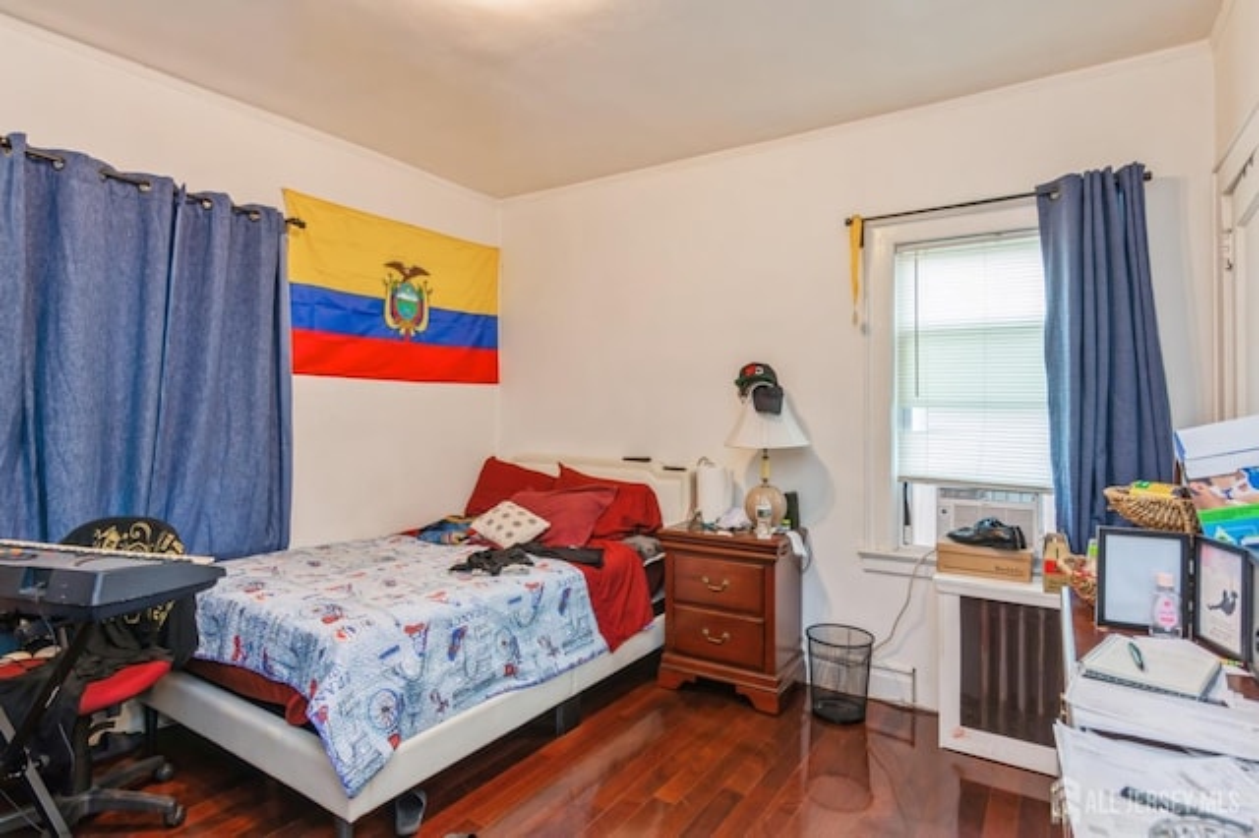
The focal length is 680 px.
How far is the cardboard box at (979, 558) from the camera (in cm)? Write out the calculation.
Edge pixels: (936, 555), (1033, 567)
Real size ≈ 37.2 cm
Size in pixels = √((1033 − 936)² + (567 − 555)²) = 98 px
Distance from the camera = focal length × real size / size in pixels = 680 × 37.2 / 98 = 258.1 cm
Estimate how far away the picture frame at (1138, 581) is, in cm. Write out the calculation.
Edge pixels: (1144, 529), (1144, 632)
Real size ≈ 23.7 cm
Size in pixels = 632 − 529 = 103 px
Distance from the camera = focal length × real size / size in pixels = 680 × 23.7 / 103 = 156.5 cm
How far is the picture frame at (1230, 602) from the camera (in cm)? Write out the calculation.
Edge pixels: (1230, 544), (1226, 657)
Real size ≈ 22.8 cm
Size in pixels = √((1230 − 1226)² + (657 − 544)²) = 113 px
Distance from the camera = focal length × real size / size in pixels = 680 × 22.8 / 113 = 137.2 cm
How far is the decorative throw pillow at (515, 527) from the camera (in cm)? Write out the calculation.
Edge pixels: (470, 529), (550, 525)
Real size ≈ 37.5 cm
Size in pixels = √((550 − 470)² + (529 − 525)²) = 80 px
Distance from the camera = focal length × real size / size in pixels = 680 × 37.5 / 80 = 318.8 cm
